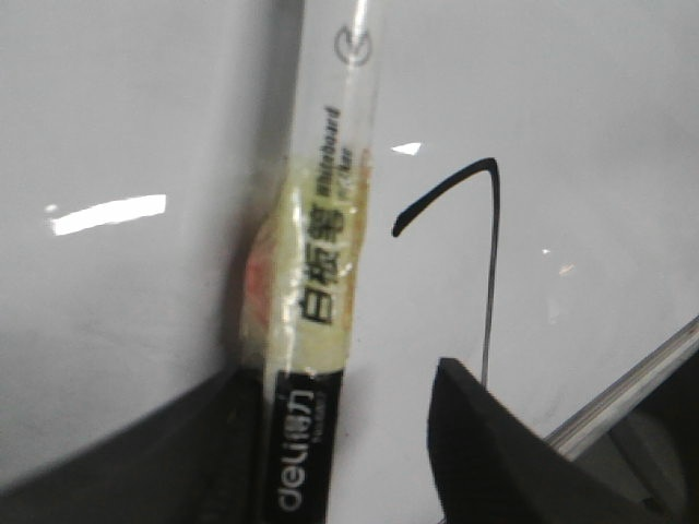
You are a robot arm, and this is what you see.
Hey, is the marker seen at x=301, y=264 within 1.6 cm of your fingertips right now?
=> No.
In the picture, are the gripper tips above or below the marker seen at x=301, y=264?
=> Below.
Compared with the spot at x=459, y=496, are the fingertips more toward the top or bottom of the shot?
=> Top.
